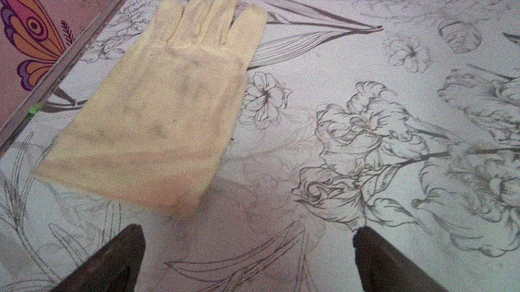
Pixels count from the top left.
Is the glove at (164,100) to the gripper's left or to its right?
Left.
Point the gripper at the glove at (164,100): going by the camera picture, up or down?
Up.
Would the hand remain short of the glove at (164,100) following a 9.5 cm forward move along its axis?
Yes.
